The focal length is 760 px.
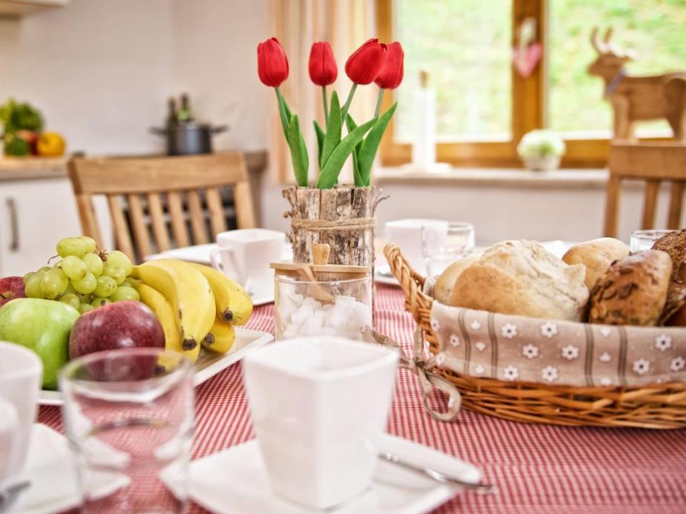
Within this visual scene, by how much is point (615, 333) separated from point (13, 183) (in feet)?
8.12

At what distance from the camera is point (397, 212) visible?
3024 mm

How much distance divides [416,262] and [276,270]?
458 mm

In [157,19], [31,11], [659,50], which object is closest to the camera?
[659,50]

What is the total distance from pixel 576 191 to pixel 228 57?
1822mm

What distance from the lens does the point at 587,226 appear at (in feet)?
8.39

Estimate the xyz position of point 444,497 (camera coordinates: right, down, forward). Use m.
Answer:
(0.07, 0.16, 0.52)

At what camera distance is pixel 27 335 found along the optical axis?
710 mm

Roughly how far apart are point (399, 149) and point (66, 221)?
1.39 meters

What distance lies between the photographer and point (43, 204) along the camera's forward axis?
2752 mm

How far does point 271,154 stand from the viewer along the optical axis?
3272 millimetres

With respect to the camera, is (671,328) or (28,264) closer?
(671,328)

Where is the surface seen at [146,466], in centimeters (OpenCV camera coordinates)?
(-12, 13, 48)

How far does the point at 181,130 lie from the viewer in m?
3.29

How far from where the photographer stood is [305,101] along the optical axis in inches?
121

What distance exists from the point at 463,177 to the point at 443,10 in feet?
2.49

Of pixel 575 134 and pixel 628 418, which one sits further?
pixel 575 134

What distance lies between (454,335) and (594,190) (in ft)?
6.52

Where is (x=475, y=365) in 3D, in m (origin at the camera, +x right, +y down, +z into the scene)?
(0.12, 0.10, 0.68)

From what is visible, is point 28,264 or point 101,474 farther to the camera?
point 28,264

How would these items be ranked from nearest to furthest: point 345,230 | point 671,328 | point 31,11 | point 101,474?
point 101,474 → point 671,328 → point 345,230 → point 31,11

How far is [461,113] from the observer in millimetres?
3052

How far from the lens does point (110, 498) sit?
0.48m
